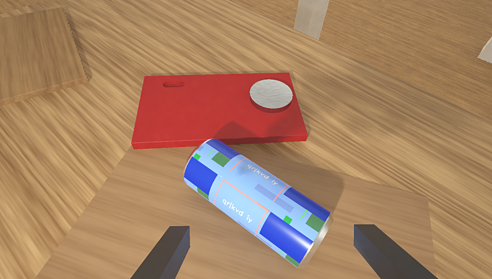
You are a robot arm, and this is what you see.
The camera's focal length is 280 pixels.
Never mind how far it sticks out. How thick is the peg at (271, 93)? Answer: About 5 cm
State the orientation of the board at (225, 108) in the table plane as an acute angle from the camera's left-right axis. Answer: About 5°
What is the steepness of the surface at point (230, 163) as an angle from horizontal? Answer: About 4°
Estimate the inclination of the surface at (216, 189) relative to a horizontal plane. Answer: About 53°
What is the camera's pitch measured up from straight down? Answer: About 39°
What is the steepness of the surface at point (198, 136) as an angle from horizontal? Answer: About 0°
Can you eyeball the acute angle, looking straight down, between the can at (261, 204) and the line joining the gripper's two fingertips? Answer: About 37°
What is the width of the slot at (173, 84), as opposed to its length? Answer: About 1 cm
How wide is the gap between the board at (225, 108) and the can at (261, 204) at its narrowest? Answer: About 2 cm
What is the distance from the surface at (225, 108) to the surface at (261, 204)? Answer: About 16 cm
